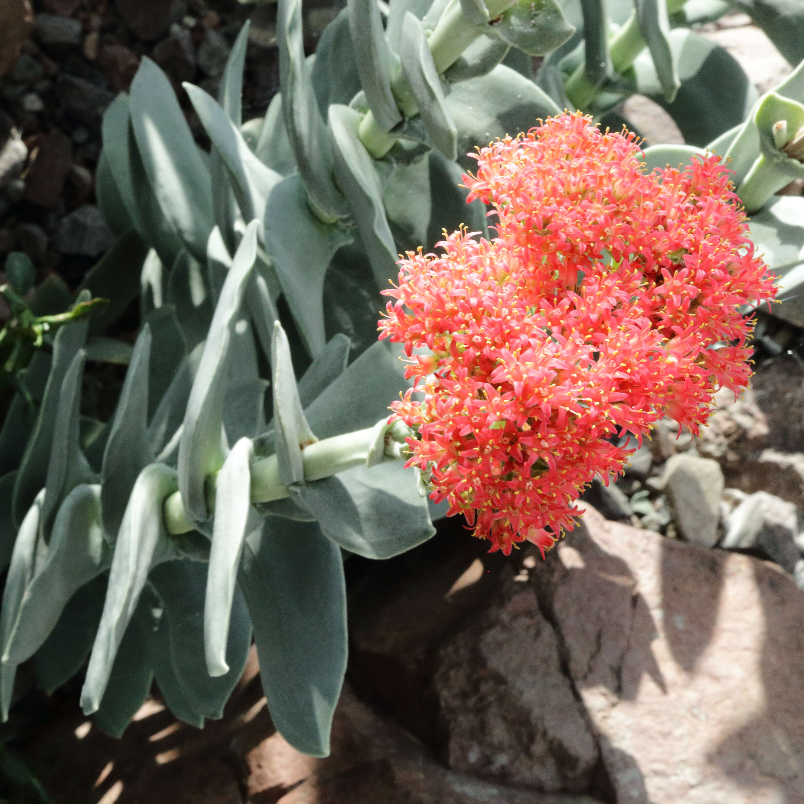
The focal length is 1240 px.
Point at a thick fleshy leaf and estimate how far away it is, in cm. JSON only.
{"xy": [212, 385], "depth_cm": 43.1}
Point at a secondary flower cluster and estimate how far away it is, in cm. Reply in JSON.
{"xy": [569, 323], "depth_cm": 37.8}
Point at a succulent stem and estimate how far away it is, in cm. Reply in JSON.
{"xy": [311, 462], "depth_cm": 43.9}
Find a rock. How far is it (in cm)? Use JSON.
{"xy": [514, 701], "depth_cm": 60.4}
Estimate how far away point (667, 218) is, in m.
0.408
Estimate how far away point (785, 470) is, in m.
0.781
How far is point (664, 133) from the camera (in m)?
0.828
